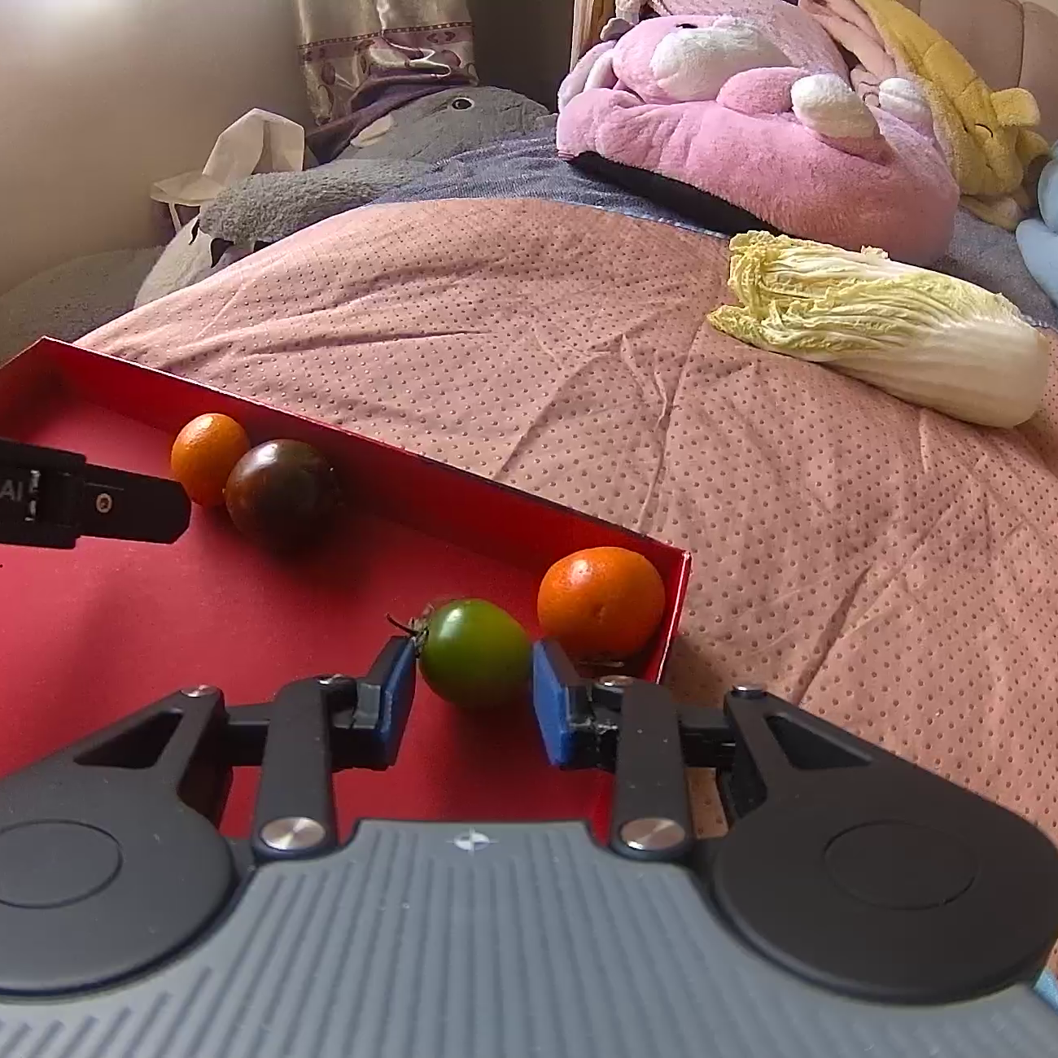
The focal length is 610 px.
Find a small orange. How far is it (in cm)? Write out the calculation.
Pixel: (604, 596)
Edge pixels: (537, 603), (664, 603)
Size in pixels = 664 - 537 = 127 px
Real size ≈ 3.7 cm
Depth = focal length × real size / size in pixels = 610 × 3.7 / 127 = 17.8 cm
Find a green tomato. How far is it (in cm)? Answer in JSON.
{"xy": [473, 644], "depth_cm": 14.3}
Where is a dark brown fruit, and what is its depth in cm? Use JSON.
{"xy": [282, 490], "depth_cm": 19.7}
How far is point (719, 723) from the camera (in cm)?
8.6
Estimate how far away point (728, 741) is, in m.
0.08
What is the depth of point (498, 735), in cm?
16.8
